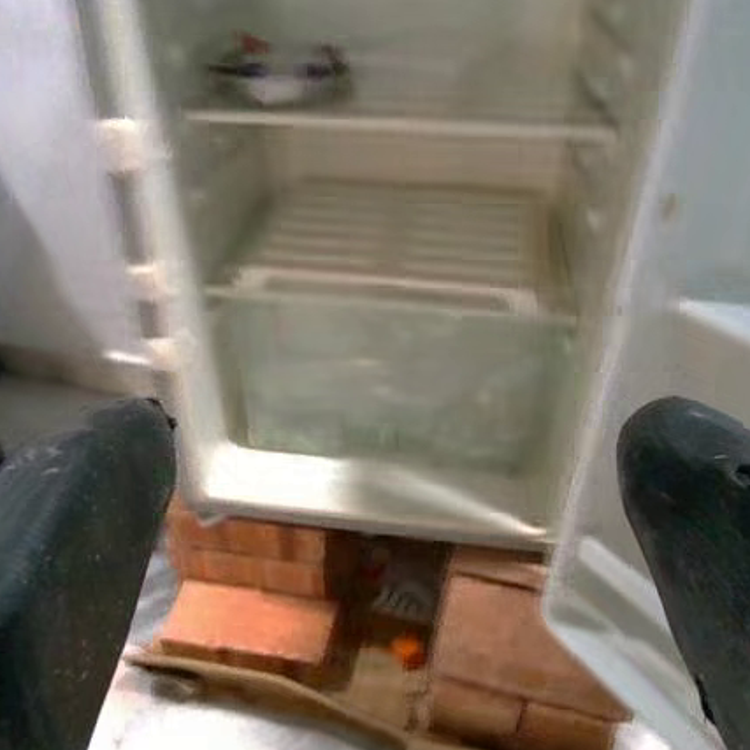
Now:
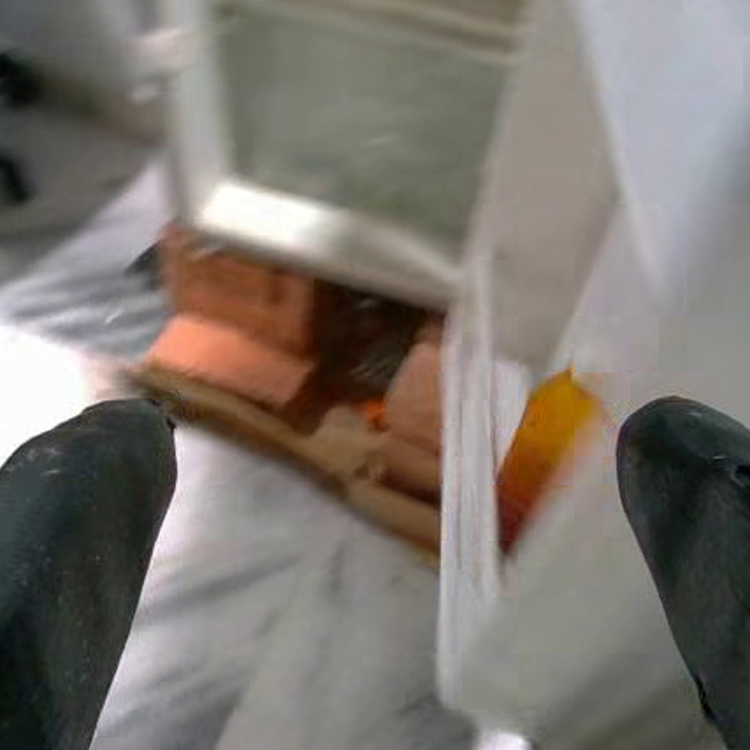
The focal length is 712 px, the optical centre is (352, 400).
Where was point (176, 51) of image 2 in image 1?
[180, 350]
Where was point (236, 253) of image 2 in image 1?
[244, 516]
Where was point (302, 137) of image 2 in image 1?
[299, 398]
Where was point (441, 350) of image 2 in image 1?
[473, 583]
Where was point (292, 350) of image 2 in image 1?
[313, 603]
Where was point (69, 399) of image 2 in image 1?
hidden
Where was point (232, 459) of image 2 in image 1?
[268, 732]
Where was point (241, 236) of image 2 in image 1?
[252, 502]
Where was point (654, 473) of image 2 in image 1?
on the gripper
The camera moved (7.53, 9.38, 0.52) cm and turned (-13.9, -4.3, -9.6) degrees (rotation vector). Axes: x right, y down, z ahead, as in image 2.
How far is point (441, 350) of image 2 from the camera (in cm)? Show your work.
Match in image 1: (473, 583)
Lens distortion: small
Without the rotation = (473, 583) rotated by (13.9, 4.3, 9.6) degrees = (506, 430)
Parallax in y = 430 - 350 = 80 px
Pixels from centre = 430 - 400 = 30 px
Depth = (focal length * move down - pixels from centre * move ahead) / parallax = (712 * 9.38 - 30 * 0.52) / 80 = (6678.56 - 15.6) / 80 = 6662.96 / 80 = 83.3 cm
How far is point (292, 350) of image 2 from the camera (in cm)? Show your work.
Match in image 1: (313, 603)
Lens distortion: small
Without the rotation = (313, 603) rotated by (13.9, 4.3, 9.6) degrees = (349, 421)
Parallax in y = 421 - 350 = 71 px
Pixels from centre = 421 - 400 = 21 px
Depth = (focal length * move down - pixels from centre * move ahead) / parallax = (712 * 9.38 - 21 * 0.52) / 71 = (6678.56 - 10.92) / 71 = 6667.64 / 71 = 93.9 cm
